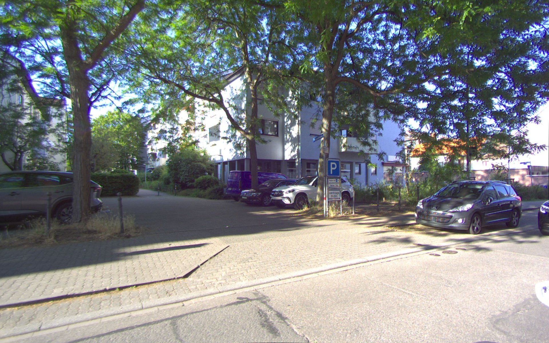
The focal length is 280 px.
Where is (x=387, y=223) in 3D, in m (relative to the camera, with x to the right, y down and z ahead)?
(3.59, 1.53, 9.07)

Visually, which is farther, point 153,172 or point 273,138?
point 153,172

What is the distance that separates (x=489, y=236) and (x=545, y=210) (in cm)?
212

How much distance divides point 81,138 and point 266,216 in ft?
20.3

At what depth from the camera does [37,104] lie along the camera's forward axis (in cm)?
1390

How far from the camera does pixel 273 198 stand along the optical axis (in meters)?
13.5

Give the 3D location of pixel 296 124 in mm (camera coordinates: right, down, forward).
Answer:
(1596, -3714, 22344)

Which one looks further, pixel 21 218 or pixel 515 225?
pixel 515 225

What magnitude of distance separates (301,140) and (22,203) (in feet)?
58.1

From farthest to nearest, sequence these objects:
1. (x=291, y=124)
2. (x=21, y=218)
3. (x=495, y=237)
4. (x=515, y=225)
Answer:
(x=291, y=124) → (x=515, y=225) → (x=21, y=218) → (x=495, y=237)

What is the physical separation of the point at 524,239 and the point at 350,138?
58.2 ft

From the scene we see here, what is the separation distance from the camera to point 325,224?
28.8ft

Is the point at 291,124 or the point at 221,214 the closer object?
the point at 221,214

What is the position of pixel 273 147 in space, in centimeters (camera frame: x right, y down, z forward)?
(-25, -207, 2348)

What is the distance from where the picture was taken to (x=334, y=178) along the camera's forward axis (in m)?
10.9

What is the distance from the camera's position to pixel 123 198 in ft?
61.4

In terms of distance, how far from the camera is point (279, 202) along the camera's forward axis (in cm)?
1426

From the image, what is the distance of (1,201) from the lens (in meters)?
7.50

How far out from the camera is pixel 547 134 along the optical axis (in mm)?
33313

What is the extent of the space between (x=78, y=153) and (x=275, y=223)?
230 inches

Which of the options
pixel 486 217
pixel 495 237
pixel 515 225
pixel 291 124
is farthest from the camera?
pixel 291 124

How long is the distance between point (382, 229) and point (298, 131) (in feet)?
49.1

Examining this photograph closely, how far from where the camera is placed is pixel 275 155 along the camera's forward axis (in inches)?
926
